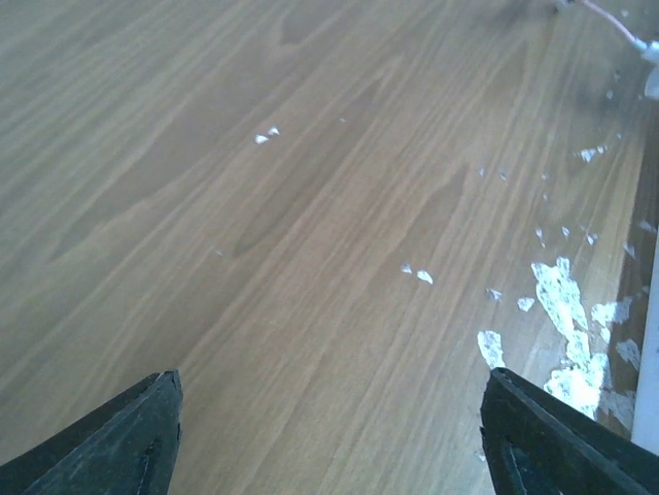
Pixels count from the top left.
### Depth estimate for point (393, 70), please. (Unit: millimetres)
278 millimetres

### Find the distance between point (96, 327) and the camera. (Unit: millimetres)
187 millimetres

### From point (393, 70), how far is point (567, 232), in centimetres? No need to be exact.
16 centimetres

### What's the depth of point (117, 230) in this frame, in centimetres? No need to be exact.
21 centimetres

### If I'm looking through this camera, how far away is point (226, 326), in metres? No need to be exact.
0.19 metres

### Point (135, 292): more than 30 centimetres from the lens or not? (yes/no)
no

